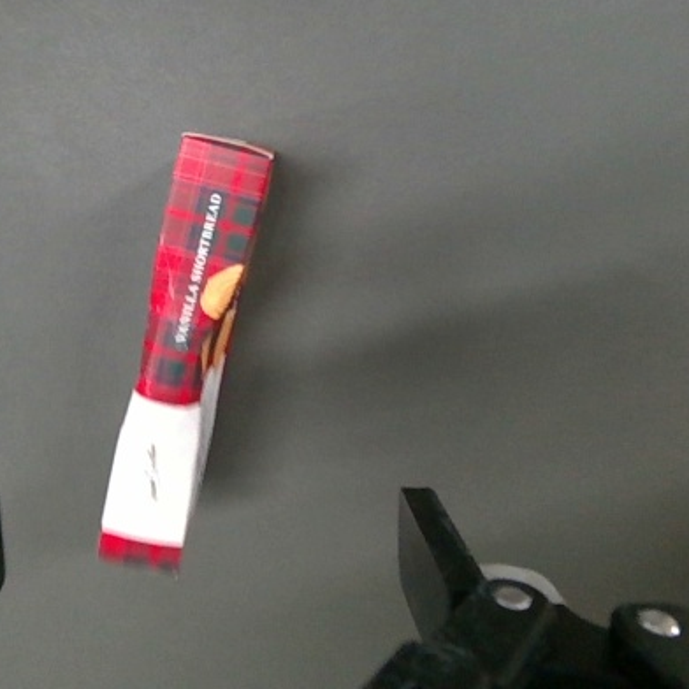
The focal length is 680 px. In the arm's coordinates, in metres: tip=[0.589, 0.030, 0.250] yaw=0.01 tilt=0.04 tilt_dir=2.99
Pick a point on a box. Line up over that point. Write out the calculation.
Box: at (199, 329)
Going straight down, the gripper lands at: (231, 330)
Offset right in the picture ≈ -0.013 m
Offset up in the picture ≈ 0.005 m
Picture right, in the arm's axes = (cos(yaw), sin(yaw)) = (cos(0.01), sin(0.01)) = (1.000, 0.010)
Picture up, in the arm's axes = (-sin(yaw), cos(yaw)) = (-0.010, 1.000)
Move = offset right * picture right + offset up * picture up = -0.013 * (1.000, 0.010) + 0.005 * (-0.010, 1.000) = (-0.013, 0.005) m
Goal = tip + move = (0.589, 0.030) + (-0.013, 0.005) = (0.576, 0.035) m
Length of the move = sqrt((-0.013)^2 + 0.005^2) = 0.014 m
Lined up before moving (within 0.02 m)? 0.014 < 0.02, so yes
